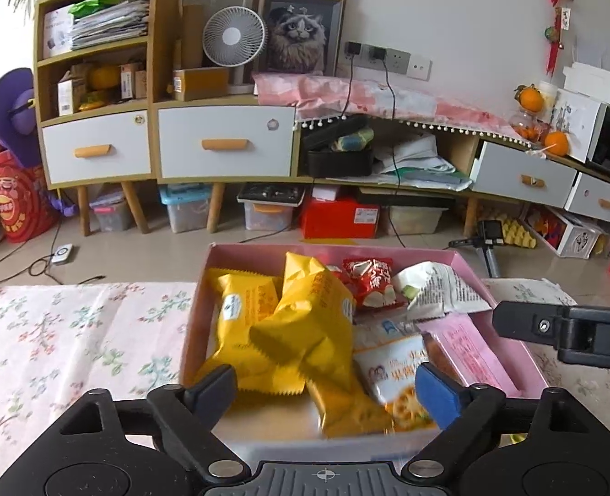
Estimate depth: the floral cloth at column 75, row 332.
25.7 cm
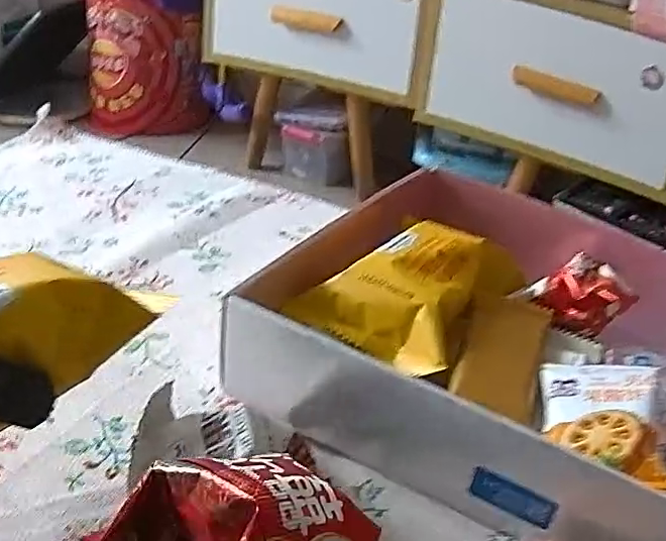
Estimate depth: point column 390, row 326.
30.2 cm
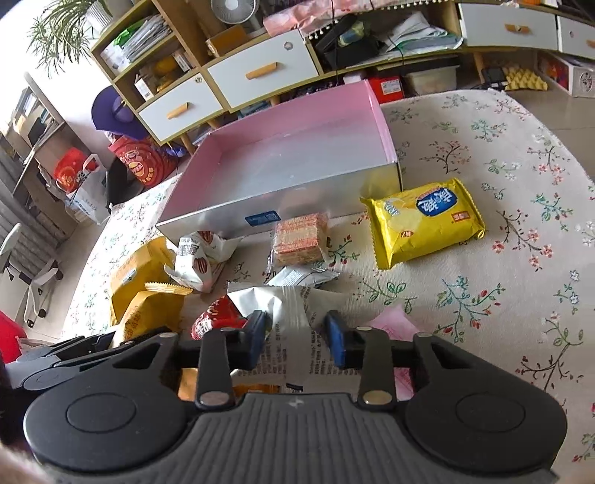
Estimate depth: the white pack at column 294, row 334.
12.5 cm
